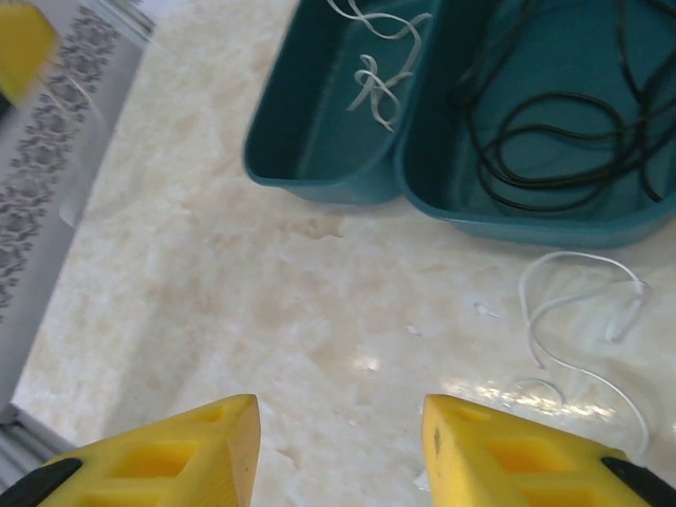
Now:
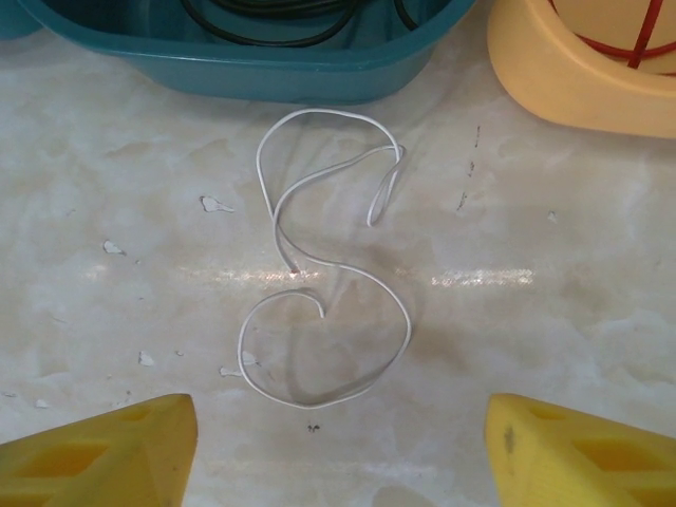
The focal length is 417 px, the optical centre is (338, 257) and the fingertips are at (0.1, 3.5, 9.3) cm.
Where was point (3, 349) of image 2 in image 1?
[338, 382]
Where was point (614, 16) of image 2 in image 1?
out of view
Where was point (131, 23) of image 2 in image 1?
[446, 195]
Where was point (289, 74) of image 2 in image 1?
[551, 233]
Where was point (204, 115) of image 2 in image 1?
[485, 250]
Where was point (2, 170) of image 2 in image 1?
[358, 275]
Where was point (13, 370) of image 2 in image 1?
[340, 396]
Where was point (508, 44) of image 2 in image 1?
out of view
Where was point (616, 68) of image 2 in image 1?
out of view
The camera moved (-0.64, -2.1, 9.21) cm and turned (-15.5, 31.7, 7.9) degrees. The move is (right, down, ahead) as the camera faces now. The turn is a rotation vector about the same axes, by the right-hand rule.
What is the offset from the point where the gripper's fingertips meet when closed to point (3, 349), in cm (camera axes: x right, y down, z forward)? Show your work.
Same point in image 1: (338, 382)
Lens distortion: small
Corrected for the turn = (338, 382) rotated by (15.5, -31.7, -7.9) degrees = (99, 289)
Shift in x = 99 − 3 = 96 px
Pixels from centre = 99 − 338 = -239 px
Depth = (focal length × move right − pixels from centre × move ahead) ÷ shift = (417 × (-0.64) − (-239) × 9.21) ÷ 96 = (-266.88 − (-2201.19)) ÷ 96 = 1934.31 ÷ 96 = 20.1 cm
Right of the camera ≈ -16.4 cm
Down from the camera ≈ 4.5 cm
From the fingertips = (right, down, depth) − fingertips = (-16.4, 4.5, 20.1) − (0.1, 3.5, 9.3) = (-16.5, 1.0, 10.8) cm
Is that point where the fingertips would close? no
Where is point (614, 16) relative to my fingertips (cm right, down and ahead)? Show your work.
Same point in image 1: out of view, so can't triangulate
Depth ≈ 18.0 cm
Right of the camera ≈ 12.1 cm
Down from the camera ≈ -10.6 cm
From the fingertips = (right, down, depth) − fingertips = (12.1, -10.6, 18.0) − (0.1, 3.5, 9.3) = (12.0, -14.1, 8.7) cm
Is that point where the fingertips would close? no
